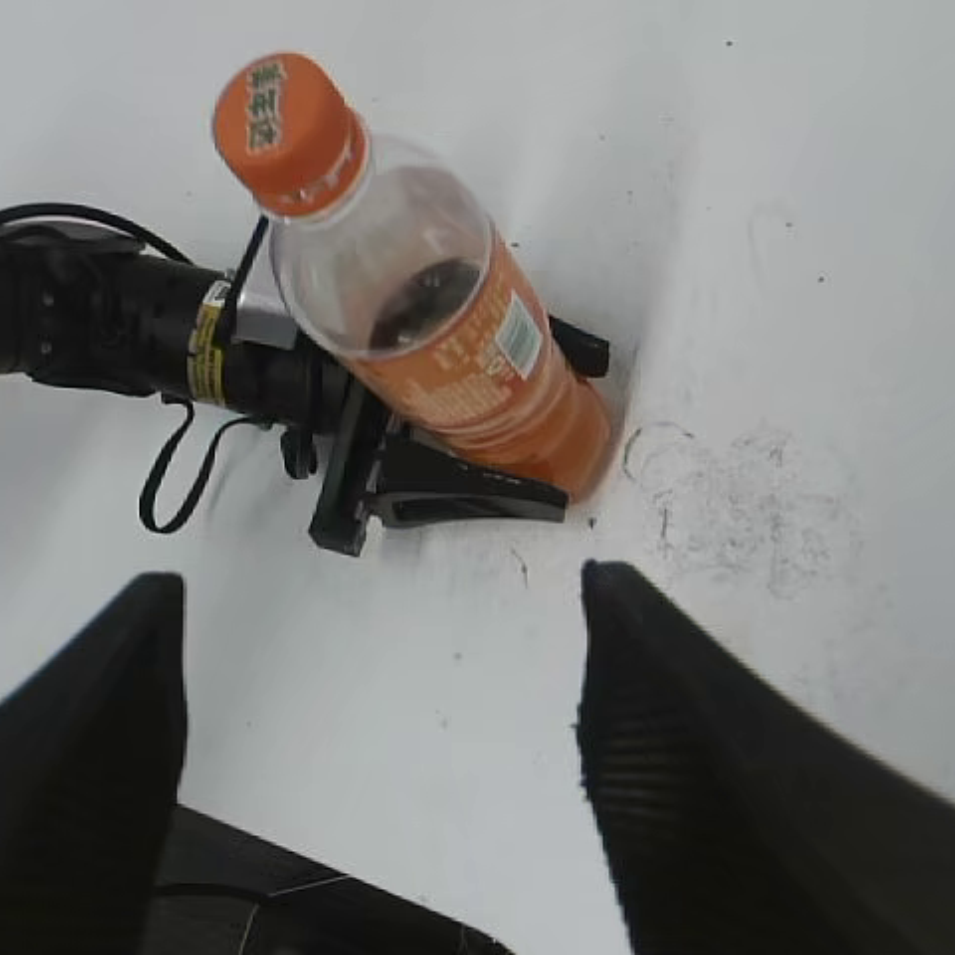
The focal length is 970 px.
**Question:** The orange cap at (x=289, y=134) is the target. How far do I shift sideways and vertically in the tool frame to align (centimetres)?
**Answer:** Left 1.7 centimetres, up 4.7 centimetres

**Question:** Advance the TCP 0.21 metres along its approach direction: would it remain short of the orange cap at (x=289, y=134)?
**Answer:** Nope

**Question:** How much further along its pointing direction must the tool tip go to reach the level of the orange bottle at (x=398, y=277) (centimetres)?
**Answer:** 14.0 centimetres

